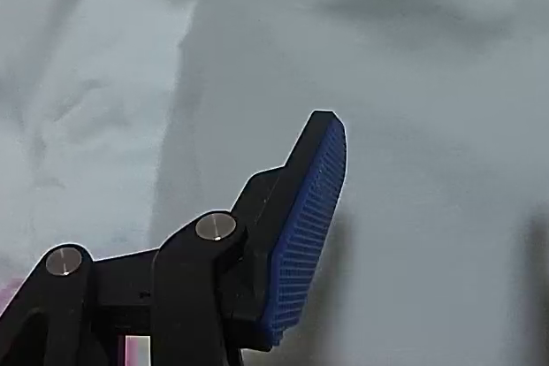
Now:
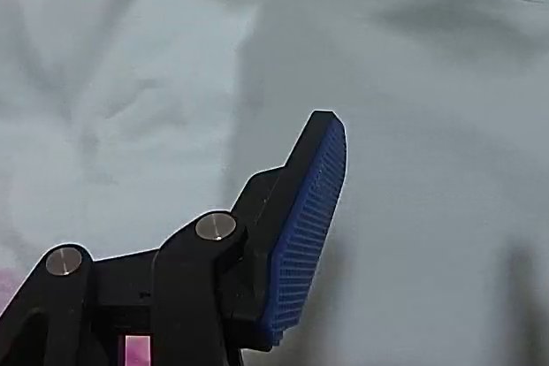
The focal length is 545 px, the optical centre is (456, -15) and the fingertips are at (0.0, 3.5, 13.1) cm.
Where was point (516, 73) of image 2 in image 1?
[467, 62]
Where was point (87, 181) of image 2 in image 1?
[36, 185]
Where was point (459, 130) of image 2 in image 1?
[403, 125]
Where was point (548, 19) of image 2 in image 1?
[503, 3]
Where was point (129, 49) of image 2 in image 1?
[75, 50]
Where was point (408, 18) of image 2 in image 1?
[353, 6]
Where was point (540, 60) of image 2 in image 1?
[495, 47]
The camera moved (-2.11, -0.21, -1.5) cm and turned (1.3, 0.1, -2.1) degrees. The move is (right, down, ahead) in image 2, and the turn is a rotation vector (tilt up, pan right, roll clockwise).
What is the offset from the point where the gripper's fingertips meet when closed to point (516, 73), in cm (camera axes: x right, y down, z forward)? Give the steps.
Match in image 1: (467, 62)
Lens distortion: small
Without the rotation = (467, 62) rotated by (-1.3, -0.1, 2.1) degrees = (463, 75)
Disparity in x = 463 - 516 = -53 px
Pixels from centre = 463 - 456 = 7 px
Depth = (focal length · move right - pixels from centre · move ahead) / disparity = (545 · (-2.11) - 7 · (-1.5)) / (-53) = (-1149.95 - (-10.5)) / (-53) = -1139.45 / (-53) = 21.5 cm
Right of the camera = (x - centre x) · depth / focal length = (516 - 456) · 21.5 / 545 = 2.4 cm
Down from the camera = (y - centre y) · depth / focal length = (73 - (-15)) · 21.5 / 545 = 3.5 cm
Offset = (right, down, depth) - fingertips = (2.4, 3.5, 21.5) - (0.0, 3.5, 13.1) = (2.4, 0.0, 8.4) cm
If I closed now, would that point be between the fingertips? no
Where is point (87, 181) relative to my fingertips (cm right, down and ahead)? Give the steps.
Match in image 1: (36, 185)
Lens distortion: too large to triangulate
Estimated depth ≈ 16.6 cm
Right of the camera ≈ -14.4 cm
Down from the camera ≈ 7.6 cm
Offset = (right, down, depth) - fingertips = (-14.4, 7.6, 16.6) - (0.0, 3.5, 13.1) = (-14.4, 4.1, 3.5) cm
If I closed now, would that point be between the fingertips? no
